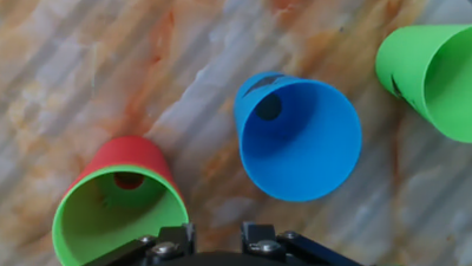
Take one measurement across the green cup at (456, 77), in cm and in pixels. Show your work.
Actual size: about 7.1 cm
Edges: (454, 25), (459, 140)
Size in the image = sqrt((459 - 454)^2 + (140 - 25)^2) = 115 px
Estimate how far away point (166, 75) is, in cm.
39.0
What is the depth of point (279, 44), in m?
0.398
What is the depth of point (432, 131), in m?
0.430
